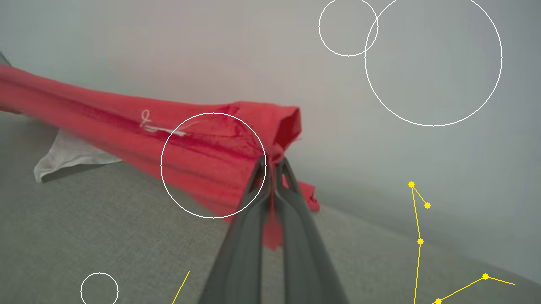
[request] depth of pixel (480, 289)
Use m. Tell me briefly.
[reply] The range from the camera to pixel (480, 289) is 0.195 m.
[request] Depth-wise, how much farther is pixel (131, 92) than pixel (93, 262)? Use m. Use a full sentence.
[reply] The distance from the camera to pixel (131, 92) exceeds that to pixel (93, 262) by 0.231 m.
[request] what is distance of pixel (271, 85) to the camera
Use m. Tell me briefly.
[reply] The camera's distance to pixel (271, 85) comes out to 0.293 m.
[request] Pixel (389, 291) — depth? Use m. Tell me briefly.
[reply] Pixel (389, 291) sits 0.185 m from the camera.
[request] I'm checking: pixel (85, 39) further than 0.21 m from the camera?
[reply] Yep.
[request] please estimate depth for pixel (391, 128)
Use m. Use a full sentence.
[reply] From the viewpoint of this photo, pixel (391, 128) is 0.278 m away.
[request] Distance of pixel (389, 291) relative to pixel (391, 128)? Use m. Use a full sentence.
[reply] The actual distance between pixel (391, 128) and pixel (389, 291) is close to 0.193 m.
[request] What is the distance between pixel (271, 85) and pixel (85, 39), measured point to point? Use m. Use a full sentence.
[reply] Measured point to point, pixel (271, 85) and pixel (85, 39) are 0.353 m apart.
